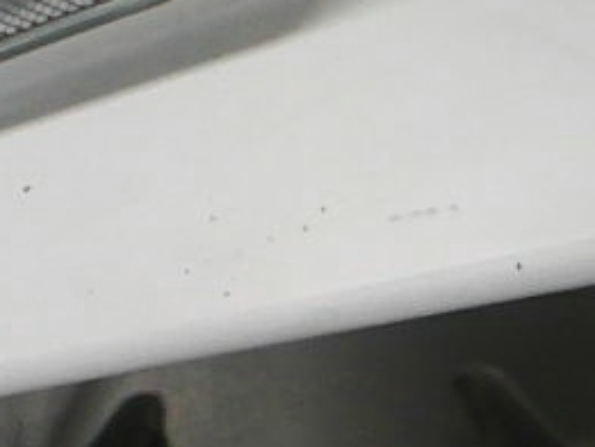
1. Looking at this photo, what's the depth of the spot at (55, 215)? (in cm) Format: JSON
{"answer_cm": 37.2}
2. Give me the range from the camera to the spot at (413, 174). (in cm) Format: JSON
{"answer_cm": 30.8}
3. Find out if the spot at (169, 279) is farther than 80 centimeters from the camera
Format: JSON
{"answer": false}
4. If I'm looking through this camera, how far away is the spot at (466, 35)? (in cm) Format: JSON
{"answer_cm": 30.4}
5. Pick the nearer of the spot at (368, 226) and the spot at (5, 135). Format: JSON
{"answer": "spot at (368, 226)"}
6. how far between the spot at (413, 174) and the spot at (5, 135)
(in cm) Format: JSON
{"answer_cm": 15.6}
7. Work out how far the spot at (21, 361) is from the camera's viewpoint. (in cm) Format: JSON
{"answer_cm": 37.2}
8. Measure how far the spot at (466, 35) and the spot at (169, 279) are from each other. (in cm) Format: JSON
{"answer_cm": 11.7}
